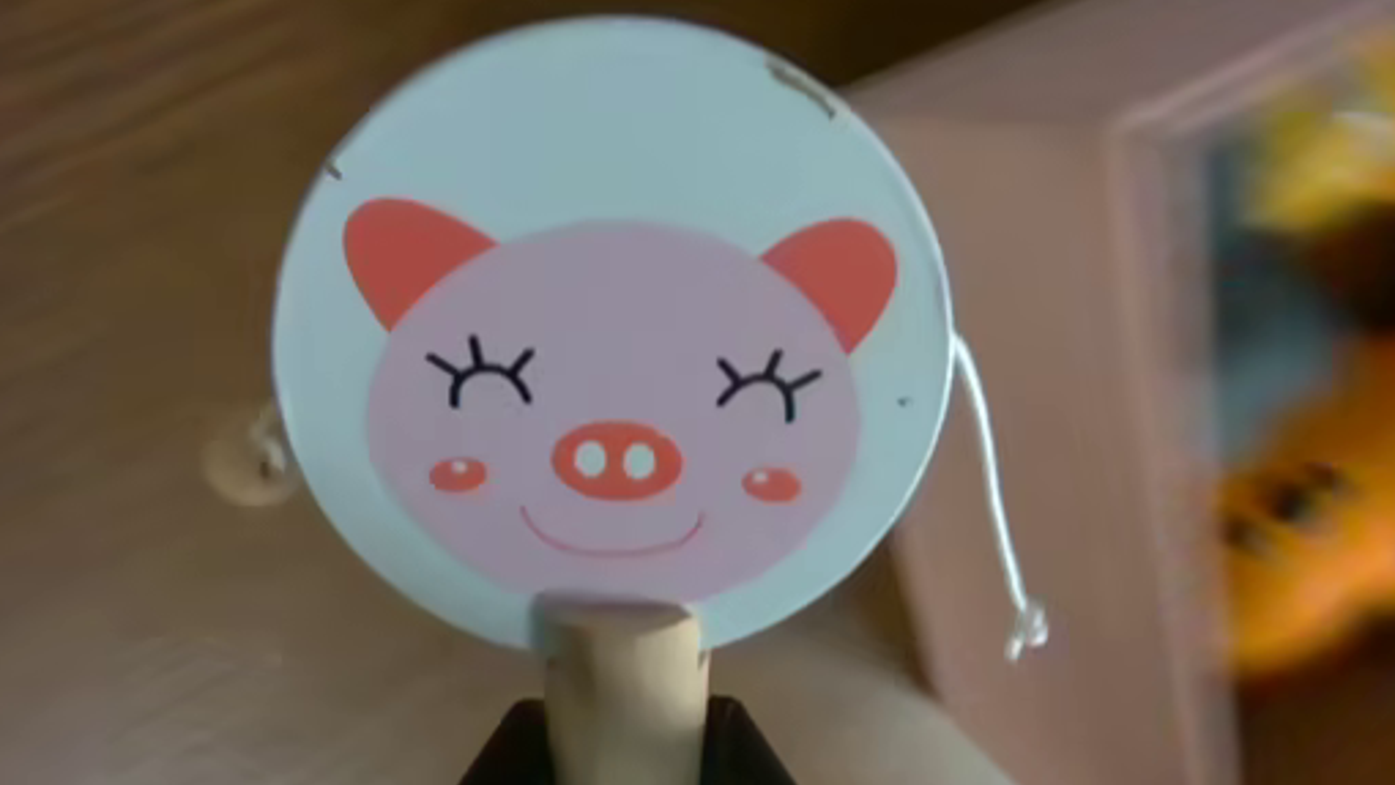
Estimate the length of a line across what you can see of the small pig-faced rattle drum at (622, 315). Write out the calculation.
Actual span ≈ 4.9 cm
Endpoints: (622, 20), (622, 600)
Span in the image = 600 − 20 = 580 px
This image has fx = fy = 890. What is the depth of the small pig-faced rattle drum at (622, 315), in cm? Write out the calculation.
Depth = focal length × actual span / span in the image = 890 × 4.9 / 580 = 7.5 cm
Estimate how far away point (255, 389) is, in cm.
18.9
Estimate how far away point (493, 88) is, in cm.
6.5
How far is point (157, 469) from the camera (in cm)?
18.8
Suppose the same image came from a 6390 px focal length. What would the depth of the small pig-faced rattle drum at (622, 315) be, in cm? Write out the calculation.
Depth = focal length × actual span / span in the image = 6390 × 4.9 / 580 = 54.0 cm
